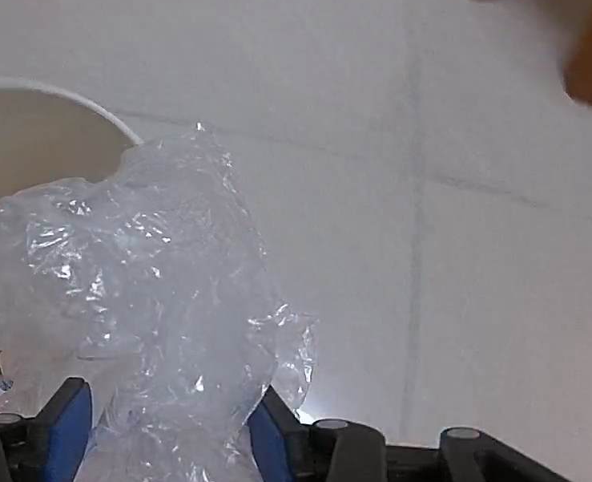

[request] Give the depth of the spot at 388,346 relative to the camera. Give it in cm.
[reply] ~58.5 centimeters.
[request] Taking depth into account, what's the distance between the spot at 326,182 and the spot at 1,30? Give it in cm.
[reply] ~46.4 centimeters.
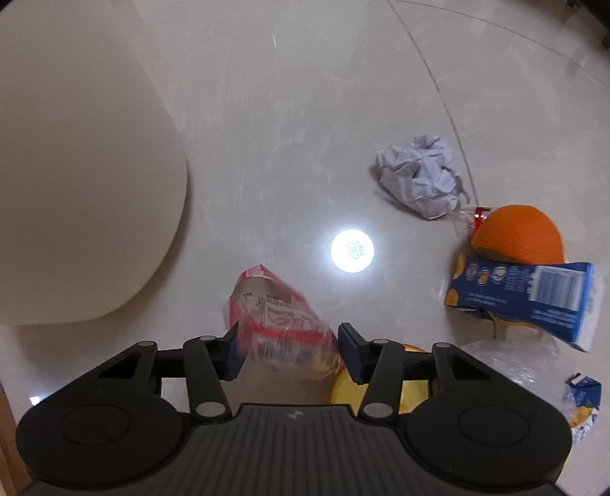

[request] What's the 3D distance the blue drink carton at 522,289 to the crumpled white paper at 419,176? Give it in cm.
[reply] ~10.4 centimeters.
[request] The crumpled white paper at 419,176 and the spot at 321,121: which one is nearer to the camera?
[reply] The crumpled white paper at 419,176.
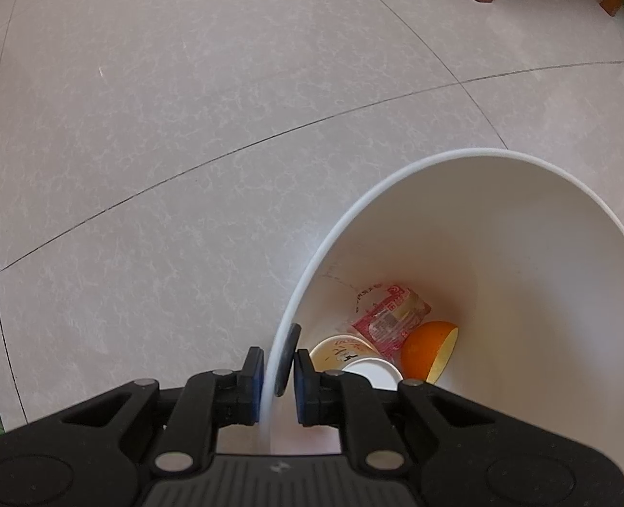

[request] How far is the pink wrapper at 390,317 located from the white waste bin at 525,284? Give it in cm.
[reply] ~14.7 centimeters.
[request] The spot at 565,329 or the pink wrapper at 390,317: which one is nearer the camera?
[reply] The spot at 565,329.
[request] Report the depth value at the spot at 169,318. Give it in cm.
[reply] ~38.5 centimeters.
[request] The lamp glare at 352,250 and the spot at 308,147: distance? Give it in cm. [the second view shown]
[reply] ~9.2 centimeters.
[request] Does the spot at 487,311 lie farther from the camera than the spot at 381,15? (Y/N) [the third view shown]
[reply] N.
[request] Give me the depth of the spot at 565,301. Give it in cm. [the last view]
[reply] ~21.3 centimeters.
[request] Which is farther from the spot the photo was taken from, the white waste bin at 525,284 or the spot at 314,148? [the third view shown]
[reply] The spot at 314,148.
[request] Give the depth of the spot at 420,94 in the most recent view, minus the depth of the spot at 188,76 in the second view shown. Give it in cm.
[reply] 24.9 centimeters.
